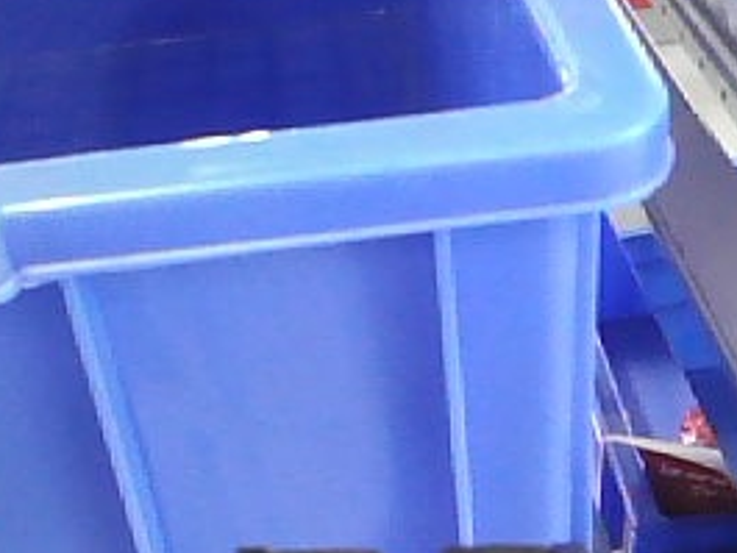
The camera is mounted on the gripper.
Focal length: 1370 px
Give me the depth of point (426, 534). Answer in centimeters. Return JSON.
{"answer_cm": 29.7}
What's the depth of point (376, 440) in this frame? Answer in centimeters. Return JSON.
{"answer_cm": 28.3}
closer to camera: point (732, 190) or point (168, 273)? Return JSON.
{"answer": "point (168, 273)"}
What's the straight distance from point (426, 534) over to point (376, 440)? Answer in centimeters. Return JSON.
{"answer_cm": 2.8}
